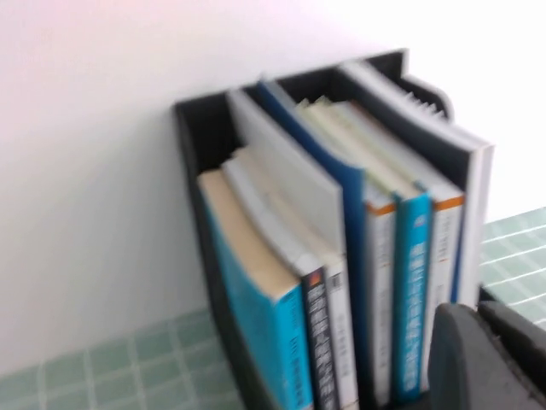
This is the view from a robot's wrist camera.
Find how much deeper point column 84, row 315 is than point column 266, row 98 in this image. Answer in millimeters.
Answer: Close to 116 millimetres.
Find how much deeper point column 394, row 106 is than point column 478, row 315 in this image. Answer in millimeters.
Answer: Close to 340 millimetres.
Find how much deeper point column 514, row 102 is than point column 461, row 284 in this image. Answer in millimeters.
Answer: Close to 291 millimetres.
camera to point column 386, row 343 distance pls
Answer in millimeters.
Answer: About 440 millimetres.
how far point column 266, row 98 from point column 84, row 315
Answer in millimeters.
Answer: Somewhere around 331 millimetres.
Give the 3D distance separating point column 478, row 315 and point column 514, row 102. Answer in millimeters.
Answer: Best guess: 714 millimetres.
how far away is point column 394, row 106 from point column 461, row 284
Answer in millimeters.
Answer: I'd say 162 millimetres.
